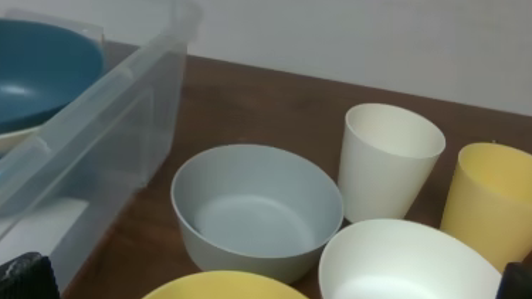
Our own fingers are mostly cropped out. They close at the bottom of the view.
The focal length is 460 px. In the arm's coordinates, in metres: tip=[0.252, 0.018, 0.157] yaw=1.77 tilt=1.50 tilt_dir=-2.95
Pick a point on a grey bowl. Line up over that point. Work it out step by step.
Grey bowl: pixel (256, 199)
Where the gripper would land: below the image
Gap right in the image ≈ 0.002 m
Gap up in the image ≈ 0.238 m
Image right, in the arm's axes = (cos(yaw), sin(yaw)) = (cos(1.77), sin(1.77)) = (-0.198, 0.980)
Image up, in the arm's axes = (-sin(yaw), cos(yaw)) = (-0.980, -0.198)
Move = gap right × image right + gap up × image up = 0.002 × (-0.198, 0.980) + 0.238 × (-0.980, -0.198) = (-0.234, -0.045) m
Target = tip + move = (0.252, 0.018) + (-0.234, -0.045) = (0.018, -0.027) m
Distance to move = √((-0.234)² + (-0.045)²) = 0.238 m
Lined up to begin with (within 0.02 m)? 0.238 ≥ 0.02, so no
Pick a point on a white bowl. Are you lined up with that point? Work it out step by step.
White bowl: pixel (407, 284)
Where the gripper would land: below the image
Gap right in the image ≈ 0.111 m
Gap up in the image ≈ 0.161 m
Image right, in the arm's axes = (cos(yaw), sin(yaw)) = (cos(1.77), sin(1.77)) = (-0.198, 0.980)
Image up, in the arm's axes = (-sin(yaw), cos(yaw)) = (-0.980, -0.198)
Move = gap right × image right + gap up × image up = 0.111 × (-0.198, 0.980) + 0.161 × (-0.980, -0.198) = (-0.180, 0.077) m
Target = tip + move = (0.252, 0.018) + (-0.180, 0.077) = (0.072, 0.095) m
Distance to move = √((-0.180)² + 0.077²) = 0.196 m
Lined up (within 0.02 m)? 0.196 ≥ 0.02, so no
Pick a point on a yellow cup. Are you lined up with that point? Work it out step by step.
Yellow cup: pixel (505, 220)
Where the gripper would land: below the image
Gap right in the image ≈ 0.163 m
Gap up in the image ≈ 0.168 m
Image right, in the arm's axes = (cos(yaw), sin(yaw)) = (cos(1.77), sin(1.77)) = (-0.198, 0.980)
Image up, in the arm's axes = (-sin(yaw), cos(yaw)) = (-0.980, -0.198)
Move = gap right × image right + gap up × image up = 0.163 × (-0.198, 0.980) + 0.168 × (-0.980, -0.198) = (-0.197, 0.126) m
Target = tip + move = (0.252, 0.018) + (-0.197, 0.126) = (0.055, 0.144) m
Distance to move = √((-0.197)² + 0.126²) = 0.234 m
Lined up (within 0.02 m)? 0.234 ≥ 0.02, so no
